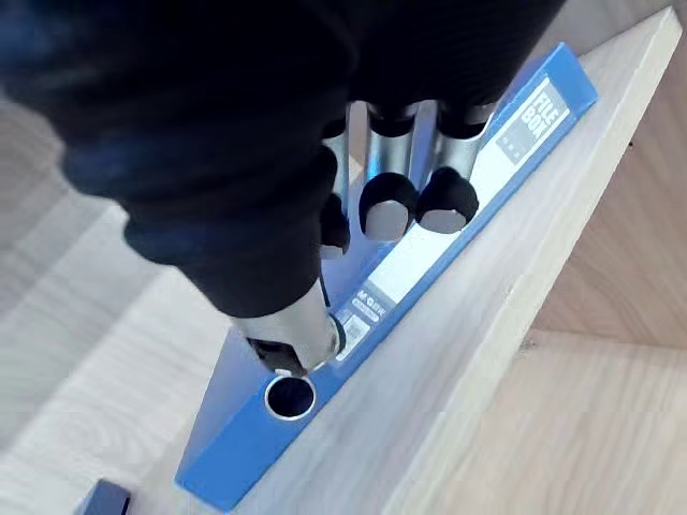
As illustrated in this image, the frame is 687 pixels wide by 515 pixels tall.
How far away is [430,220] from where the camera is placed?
120 mm

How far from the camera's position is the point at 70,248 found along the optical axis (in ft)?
1.227

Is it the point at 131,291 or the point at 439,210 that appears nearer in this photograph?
the point at 439,210

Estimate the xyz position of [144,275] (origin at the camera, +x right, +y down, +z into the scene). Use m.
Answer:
(-0.231, 0.005, 0.395)

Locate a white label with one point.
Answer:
(429,258)

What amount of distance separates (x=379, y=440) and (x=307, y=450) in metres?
0.049

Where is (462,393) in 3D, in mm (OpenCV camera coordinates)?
(45, 43, 113)

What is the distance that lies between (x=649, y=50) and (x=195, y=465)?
323mm

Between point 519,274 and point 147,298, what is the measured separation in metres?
0.404

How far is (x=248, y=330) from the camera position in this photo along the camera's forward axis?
0.084 metres

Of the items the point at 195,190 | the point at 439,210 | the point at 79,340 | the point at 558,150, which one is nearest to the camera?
the point at 195,190

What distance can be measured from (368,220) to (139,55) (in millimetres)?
90

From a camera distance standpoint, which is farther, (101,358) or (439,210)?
(101,358)

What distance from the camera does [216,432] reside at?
6.64 inches

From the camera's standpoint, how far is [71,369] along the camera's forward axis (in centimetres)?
36.7

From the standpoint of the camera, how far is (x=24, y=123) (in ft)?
1.174

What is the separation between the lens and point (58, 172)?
1.231 feet

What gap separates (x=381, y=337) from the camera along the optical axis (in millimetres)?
170
